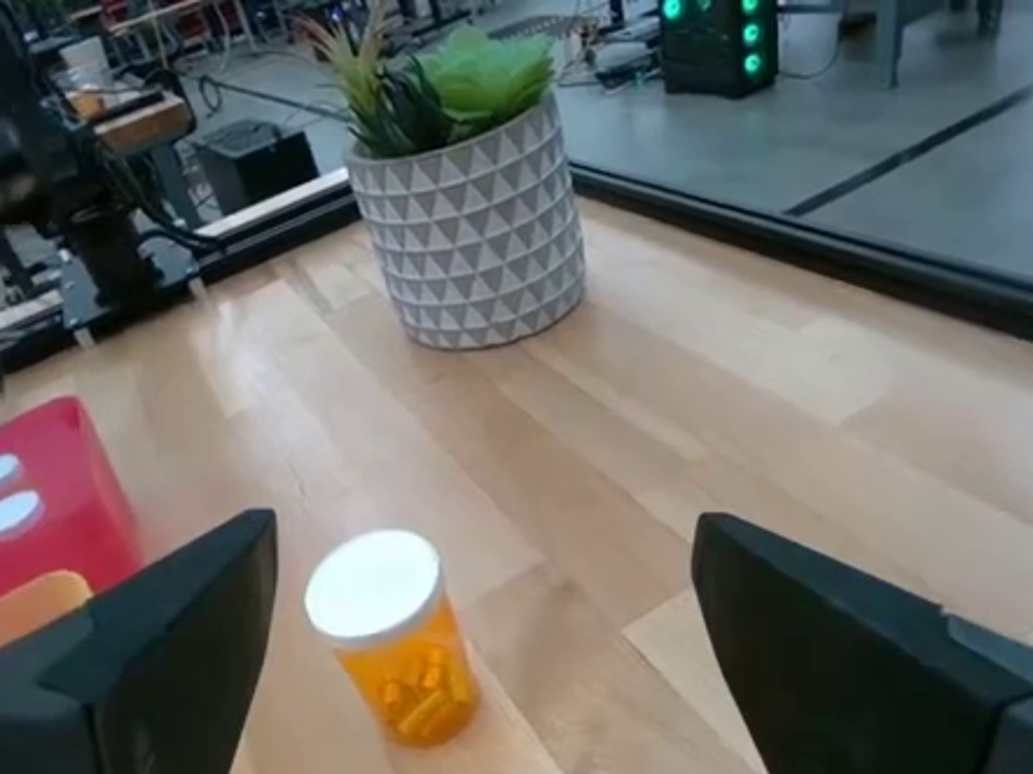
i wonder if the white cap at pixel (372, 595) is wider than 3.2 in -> No
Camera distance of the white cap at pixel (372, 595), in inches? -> Around 9.3 in.
